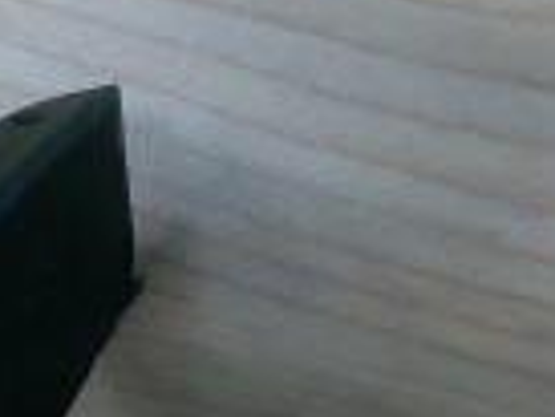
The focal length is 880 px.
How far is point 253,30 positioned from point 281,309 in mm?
37

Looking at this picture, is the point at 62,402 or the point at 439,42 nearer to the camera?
the point at 62,402

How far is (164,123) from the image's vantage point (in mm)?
112

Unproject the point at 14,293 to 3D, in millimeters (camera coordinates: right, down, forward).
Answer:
(-20, 6, 73)

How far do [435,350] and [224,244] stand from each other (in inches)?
1.07

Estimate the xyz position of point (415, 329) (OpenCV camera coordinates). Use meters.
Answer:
(0.016, 0.013, 0.099)

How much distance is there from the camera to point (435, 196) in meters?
0.10

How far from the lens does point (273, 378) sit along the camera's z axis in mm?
99

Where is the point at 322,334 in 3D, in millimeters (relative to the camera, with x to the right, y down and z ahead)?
(5, 14, 101)

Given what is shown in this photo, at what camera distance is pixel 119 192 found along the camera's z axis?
0.09 meters

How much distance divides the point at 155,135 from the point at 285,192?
18mm

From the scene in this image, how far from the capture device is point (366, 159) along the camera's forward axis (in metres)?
0.11

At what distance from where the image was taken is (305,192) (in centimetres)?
10.7

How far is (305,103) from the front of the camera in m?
0.11

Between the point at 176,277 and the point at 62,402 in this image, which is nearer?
the point at 62,402

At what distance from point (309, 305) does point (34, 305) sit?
0.03 meters

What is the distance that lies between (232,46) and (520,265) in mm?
46

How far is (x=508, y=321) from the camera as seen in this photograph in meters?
0.10

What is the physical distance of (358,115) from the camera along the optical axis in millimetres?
109

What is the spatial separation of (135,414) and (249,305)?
0.054ft
